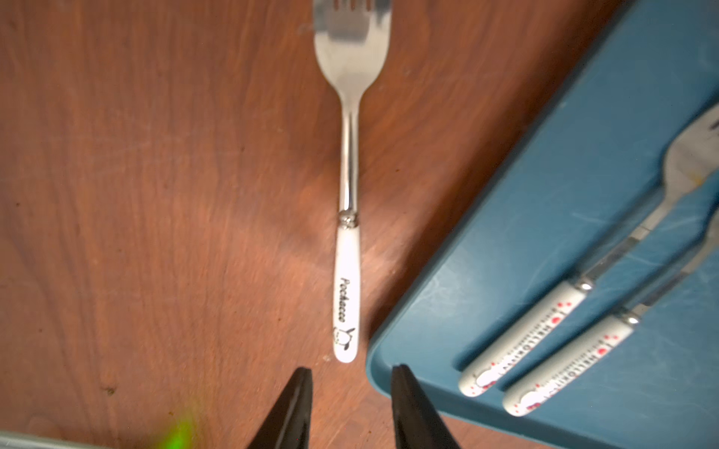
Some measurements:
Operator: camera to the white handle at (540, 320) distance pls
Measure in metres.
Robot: ~0.119 metres
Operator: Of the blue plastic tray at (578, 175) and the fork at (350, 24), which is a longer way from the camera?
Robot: the blue plastic tray
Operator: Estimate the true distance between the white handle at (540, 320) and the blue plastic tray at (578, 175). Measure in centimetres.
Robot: ~6.4 centimetres
